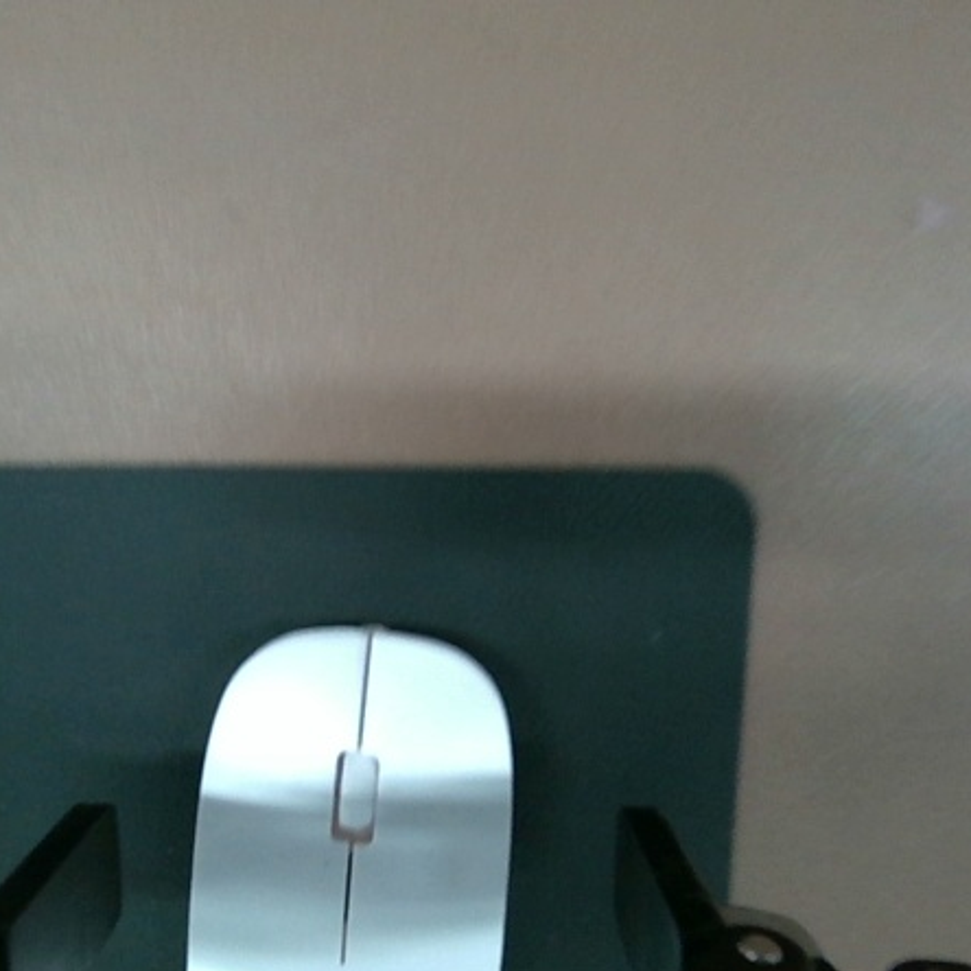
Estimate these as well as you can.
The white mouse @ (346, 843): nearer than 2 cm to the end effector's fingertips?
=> Yes.
